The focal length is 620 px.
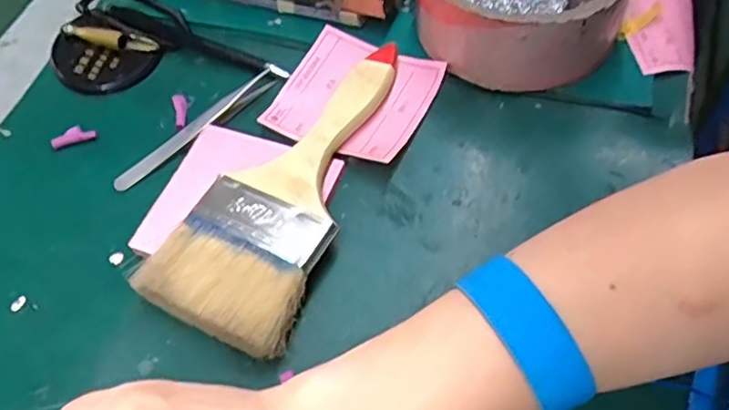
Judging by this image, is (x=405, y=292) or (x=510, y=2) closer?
(x=405, y=292)

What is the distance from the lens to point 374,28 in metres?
0.402

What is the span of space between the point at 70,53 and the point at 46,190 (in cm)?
9.9

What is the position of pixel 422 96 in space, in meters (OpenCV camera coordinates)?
(0.034, -0.064, 0.364)

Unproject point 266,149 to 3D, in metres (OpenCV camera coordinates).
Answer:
(-0.054, -0.030, 0.344)

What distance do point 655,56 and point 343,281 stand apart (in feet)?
0.743

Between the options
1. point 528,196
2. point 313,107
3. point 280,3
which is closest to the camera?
point 528,196

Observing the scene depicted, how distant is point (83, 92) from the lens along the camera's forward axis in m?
0.387

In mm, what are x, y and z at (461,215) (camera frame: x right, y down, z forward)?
(51, 5, 325)

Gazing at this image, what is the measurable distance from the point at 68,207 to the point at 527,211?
0.249 m

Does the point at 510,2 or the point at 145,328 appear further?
the point at 510,2

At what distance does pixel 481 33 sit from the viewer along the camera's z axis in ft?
1.102

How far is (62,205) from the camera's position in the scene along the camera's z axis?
0.344 m

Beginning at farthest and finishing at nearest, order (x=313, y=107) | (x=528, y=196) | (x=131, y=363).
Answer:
(x=313, y=107)
(x=528, y=196)
(x=131, y=363)

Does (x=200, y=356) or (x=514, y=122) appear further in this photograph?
(x=514, y=122)

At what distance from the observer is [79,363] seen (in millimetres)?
295

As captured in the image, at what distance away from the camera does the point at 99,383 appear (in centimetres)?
29.0

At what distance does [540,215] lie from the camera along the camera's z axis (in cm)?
32.2

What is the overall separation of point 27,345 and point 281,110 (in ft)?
0.588

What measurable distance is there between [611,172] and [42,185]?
314mm

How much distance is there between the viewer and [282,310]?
27.9 centimetres

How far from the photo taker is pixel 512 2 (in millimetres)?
390

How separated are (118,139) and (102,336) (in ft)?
0.399
